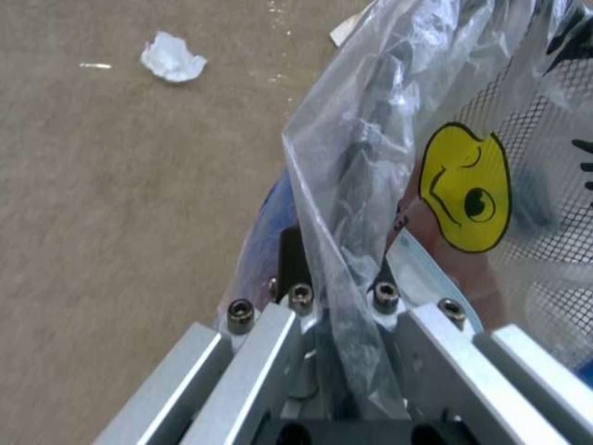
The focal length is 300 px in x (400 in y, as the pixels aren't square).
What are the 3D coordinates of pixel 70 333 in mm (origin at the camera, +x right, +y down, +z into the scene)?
(-284, 107, 379)

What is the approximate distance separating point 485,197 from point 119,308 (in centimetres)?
42.7

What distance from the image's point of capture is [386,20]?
0.363 feet

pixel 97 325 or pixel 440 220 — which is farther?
pixel 97 325

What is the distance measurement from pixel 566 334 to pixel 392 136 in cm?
16.9

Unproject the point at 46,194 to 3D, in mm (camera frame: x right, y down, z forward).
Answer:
(-358, -28, 432)

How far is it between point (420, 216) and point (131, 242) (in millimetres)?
396

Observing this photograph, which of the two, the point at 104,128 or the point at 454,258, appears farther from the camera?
the point at 104,128

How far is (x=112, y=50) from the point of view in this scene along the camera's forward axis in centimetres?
54.7

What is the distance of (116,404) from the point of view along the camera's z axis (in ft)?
1.200

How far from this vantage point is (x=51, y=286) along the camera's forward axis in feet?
1.288

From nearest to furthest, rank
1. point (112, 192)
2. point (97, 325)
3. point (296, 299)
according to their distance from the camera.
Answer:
point (296, 299) < point (97, 325) < point (112, 192)

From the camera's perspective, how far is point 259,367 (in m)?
0.071

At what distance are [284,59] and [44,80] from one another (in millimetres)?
427

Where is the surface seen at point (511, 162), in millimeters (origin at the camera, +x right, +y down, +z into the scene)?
(125, -25, 172)

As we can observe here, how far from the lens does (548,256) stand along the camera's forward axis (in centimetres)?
18.1

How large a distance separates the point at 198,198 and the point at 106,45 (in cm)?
29.1

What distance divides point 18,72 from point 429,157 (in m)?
0.628

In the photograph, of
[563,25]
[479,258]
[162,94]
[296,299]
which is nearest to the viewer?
[296,299]

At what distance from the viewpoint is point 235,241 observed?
47.6 cm

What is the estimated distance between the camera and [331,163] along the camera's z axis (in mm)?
111

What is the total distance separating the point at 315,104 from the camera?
0.378 ft
